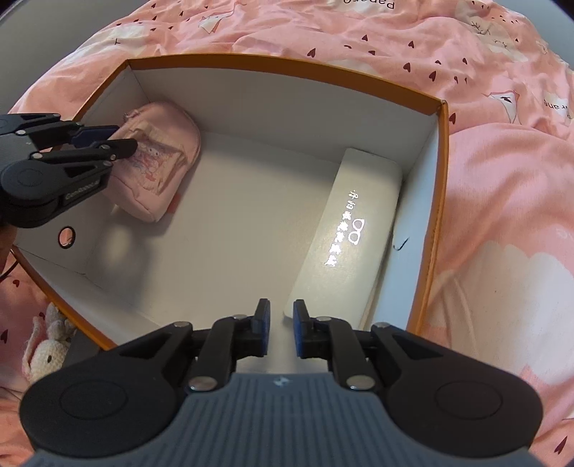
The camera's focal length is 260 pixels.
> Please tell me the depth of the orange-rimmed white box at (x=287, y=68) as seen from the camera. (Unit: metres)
Measured from the camera, the orange-rimmed white box at (x=287, y=68) is 0.185 metres away.
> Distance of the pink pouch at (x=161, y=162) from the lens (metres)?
Measured from the camera, the pink pouch at (x=161, y=162) is 0.246 metres away.
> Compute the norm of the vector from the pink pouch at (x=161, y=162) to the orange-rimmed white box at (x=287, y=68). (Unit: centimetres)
The estimated distance from the orange-rimmed white box at (x=287, y=68) to the pink pouch at (x=161, y=162) is 15.2 centimetres.
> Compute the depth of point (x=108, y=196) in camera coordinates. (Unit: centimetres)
Point (x=108, y=196) lies at roughly 22.7 centimetres from the camera.
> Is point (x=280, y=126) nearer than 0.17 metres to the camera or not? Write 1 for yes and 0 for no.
0
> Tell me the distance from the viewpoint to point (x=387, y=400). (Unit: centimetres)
Looking through the camera, point (x=387, y=400) is about 4.8 centimetres away.
